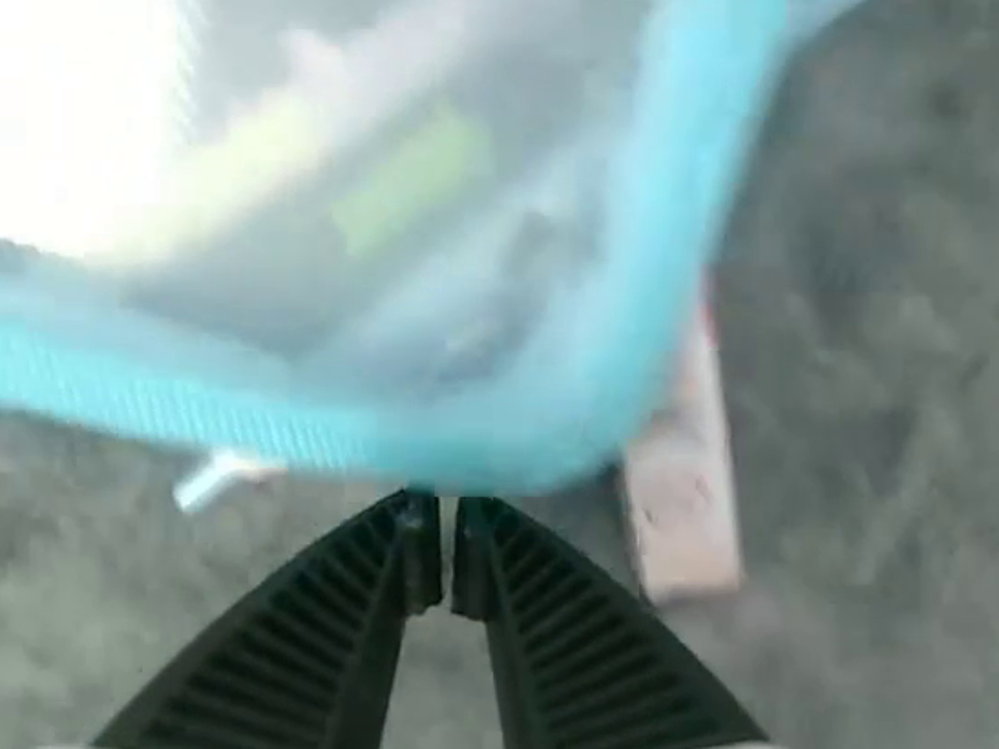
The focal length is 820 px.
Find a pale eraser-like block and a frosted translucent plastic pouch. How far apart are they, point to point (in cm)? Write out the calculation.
Pale eraser-like block: pixel (678, 466), depth ≈ 12.7 cm
Frosted translucent plastic pouch: pixel (369, 207), depth ≈ 12.7 cm
Gap across the image ≈ 6.2 cm
Depth gap = 12.7 - 12.7 = 0.0 cm
Straight-line distance = √(gap across the image² + depth gap²) = √(6.2² + 0.0²) = 6.2 cm
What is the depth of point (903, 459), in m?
0.14
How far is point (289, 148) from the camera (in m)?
0.12
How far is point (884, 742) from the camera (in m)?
0.16
